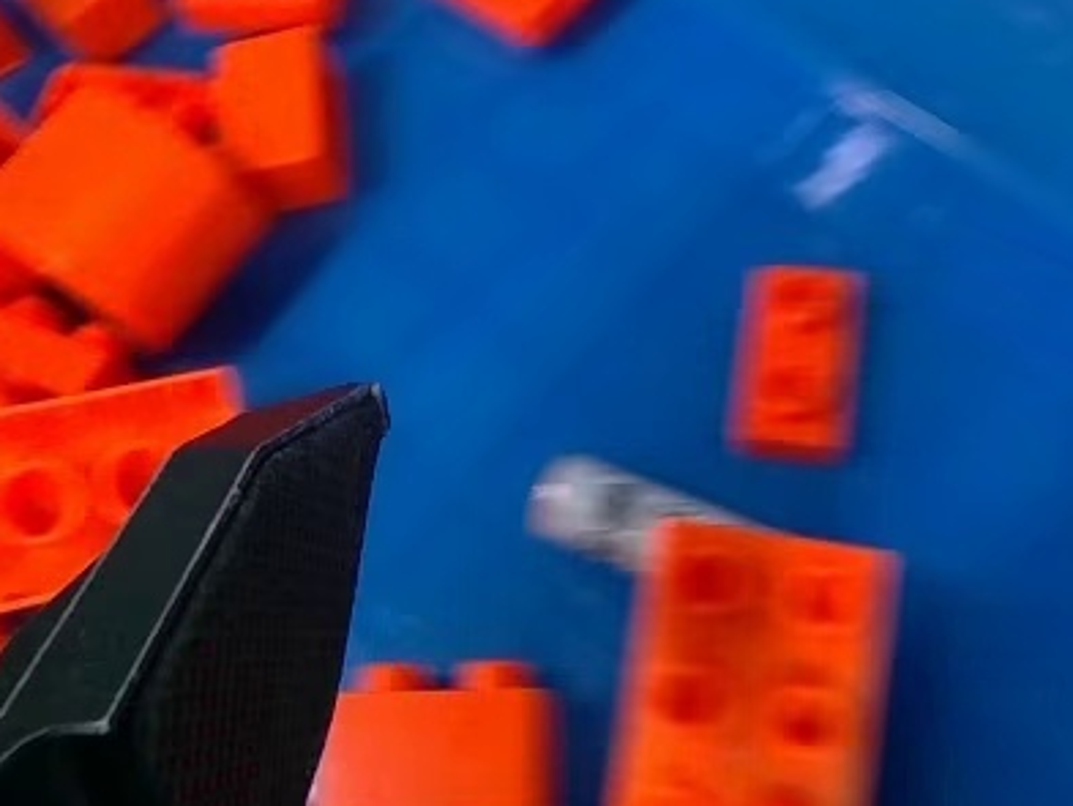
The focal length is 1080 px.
Prompt: Find the true width of the orange brick @ (793, 400). Use a full sentence.
Response: The breadth of the orange brick @ (793, 400) is about 1.9 centimeters.

